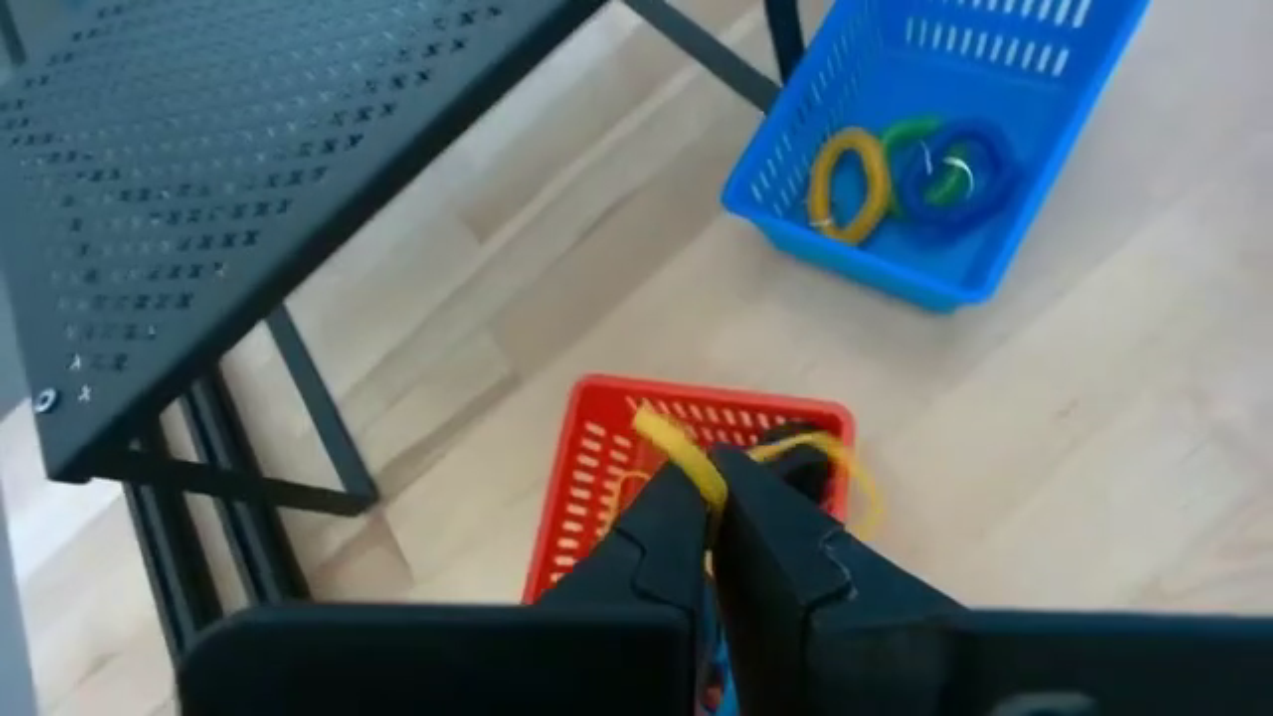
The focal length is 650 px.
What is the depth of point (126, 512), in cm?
41.2
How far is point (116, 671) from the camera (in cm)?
37.4
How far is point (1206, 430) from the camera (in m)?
0.242
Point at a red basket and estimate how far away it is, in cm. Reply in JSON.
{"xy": [727, 416], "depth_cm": 25.9}
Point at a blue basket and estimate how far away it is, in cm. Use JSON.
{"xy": [1001, 60], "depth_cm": 30.4}
